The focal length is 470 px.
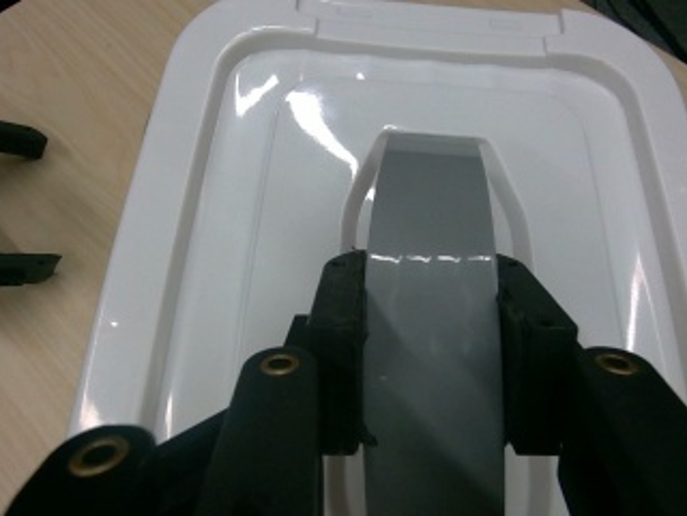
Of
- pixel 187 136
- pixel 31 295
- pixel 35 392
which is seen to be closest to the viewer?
pixel 187 136

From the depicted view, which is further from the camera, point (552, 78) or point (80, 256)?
point (80, 256)

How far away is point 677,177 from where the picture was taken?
5.53 inches

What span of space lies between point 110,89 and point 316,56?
0.810ft

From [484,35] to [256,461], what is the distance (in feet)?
0.554

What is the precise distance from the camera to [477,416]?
0.077 metres

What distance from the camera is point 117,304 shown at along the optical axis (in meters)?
0.113

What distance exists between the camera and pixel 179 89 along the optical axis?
15.6 centimetres

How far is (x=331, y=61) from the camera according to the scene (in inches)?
6.84

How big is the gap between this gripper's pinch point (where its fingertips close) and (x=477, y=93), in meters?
0.094

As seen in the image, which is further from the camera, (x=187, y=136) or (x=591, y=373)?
(x=187, y=136)

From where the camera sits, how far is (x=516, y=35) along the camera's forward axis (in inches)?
6.65

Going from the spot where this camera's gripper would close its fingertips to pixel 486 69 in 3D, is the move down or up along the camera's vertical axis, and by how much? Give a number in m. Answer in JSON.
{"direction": "up", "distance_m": 0.077}

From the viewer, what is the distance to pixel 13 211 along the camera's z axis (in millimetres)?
321

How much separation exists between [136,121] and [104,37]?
0.288 ft

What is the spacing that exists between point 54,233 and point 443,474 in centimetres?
31.6

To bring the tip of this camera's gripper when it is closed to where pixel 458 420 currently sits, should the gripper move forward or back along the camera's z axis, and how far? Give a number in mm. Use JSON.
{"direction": "back", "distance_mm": 34}

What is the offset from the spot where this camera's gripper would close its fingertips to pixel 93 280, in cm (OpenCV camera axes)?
(-17.2, 0.8, 18.9)

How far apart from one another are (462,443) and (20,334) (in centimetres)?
30.0

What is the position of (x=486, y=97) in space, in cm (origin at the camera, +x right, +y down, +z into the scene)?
(5.3, -5.9, 16.8)

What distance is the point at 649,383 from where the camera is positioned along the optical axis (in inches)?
2.44

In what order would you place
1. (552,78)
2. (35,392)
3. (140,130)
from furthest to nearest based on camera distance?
1. (140,130)
2. (35,392)
3. (552,78)

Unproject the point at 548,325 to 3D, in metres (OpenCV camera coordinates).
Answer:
(0.033, 0.011, 0.072)

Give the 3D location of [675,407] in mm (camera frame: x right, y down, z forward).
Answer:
(43, 19, 57)

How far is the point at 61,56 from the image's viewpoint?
1.209ft

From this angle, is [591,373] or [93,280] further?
[93,280]

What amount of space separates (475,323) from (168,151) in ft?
0.343
